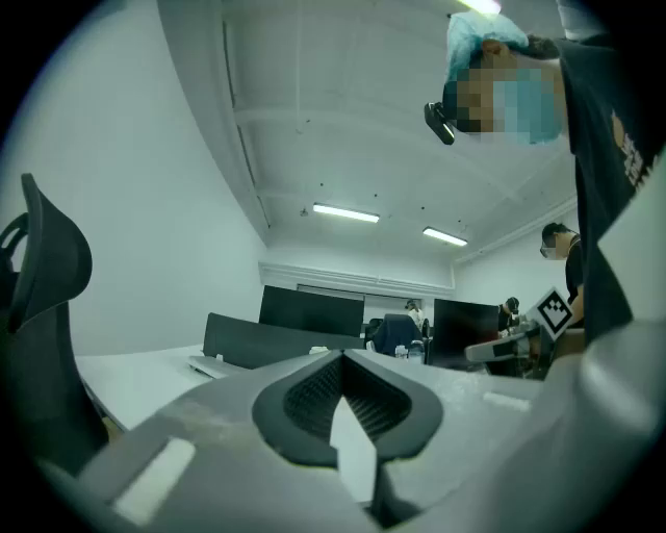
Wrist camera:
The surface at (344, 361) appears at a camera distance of 0.3 feet.
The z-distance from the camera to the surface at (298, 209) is 11.0 feet.
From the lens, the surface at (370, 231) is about 12.0 feet away.
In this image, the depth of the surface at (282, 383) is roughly 0.2 feet.
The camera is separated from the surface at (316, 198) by 9.3 feet.
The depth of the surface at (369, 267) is 11.8 feet.
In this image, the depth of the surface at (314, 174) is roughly 8.2 feet.
